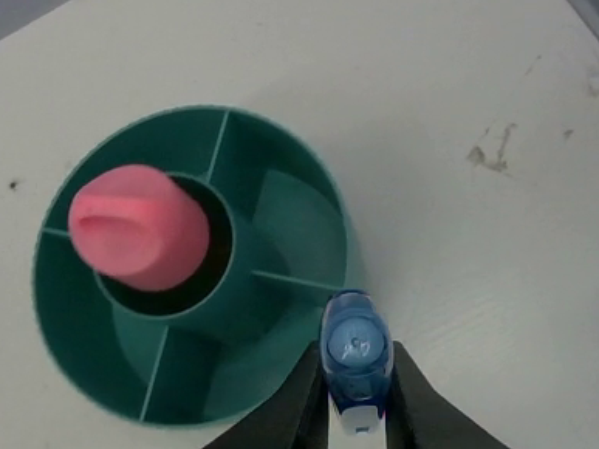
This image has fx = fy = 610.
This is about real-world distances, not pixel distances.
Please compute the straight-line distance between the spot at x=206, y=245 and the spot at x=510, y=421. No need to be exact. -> about 19 cm
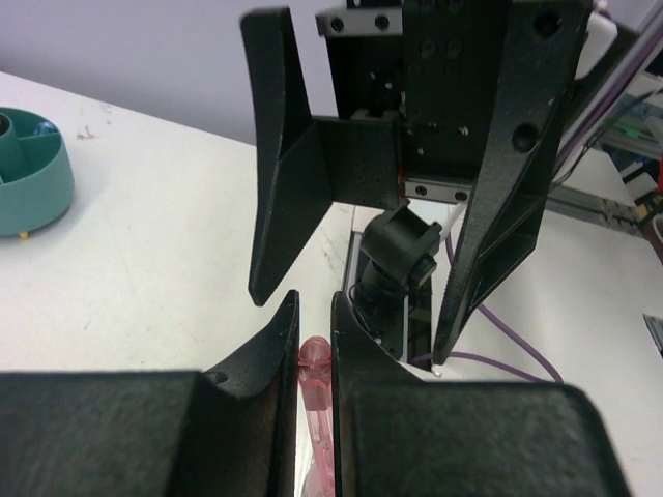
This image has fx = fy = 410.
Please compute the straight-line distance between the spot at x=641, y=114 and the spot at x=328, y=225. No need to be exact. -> about 113 cm
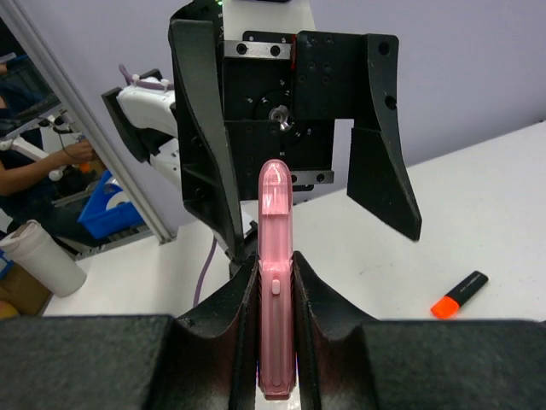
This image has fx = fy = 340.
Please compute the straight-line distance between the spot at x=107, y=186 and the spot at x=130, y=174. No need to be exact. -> about 50 cm
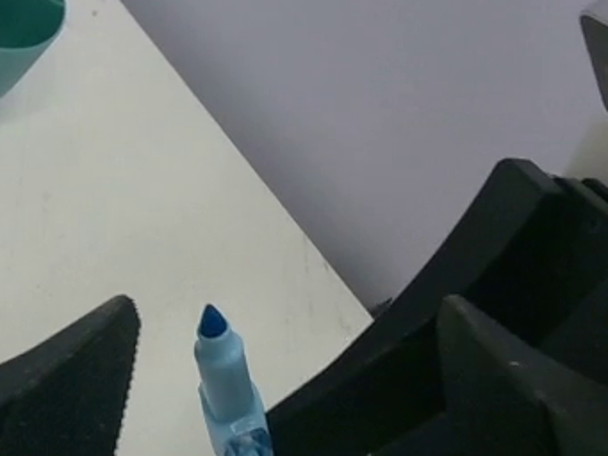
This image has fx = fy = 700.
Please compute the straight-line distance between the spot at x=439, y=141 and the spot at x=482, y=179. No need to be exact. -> about 6 cm
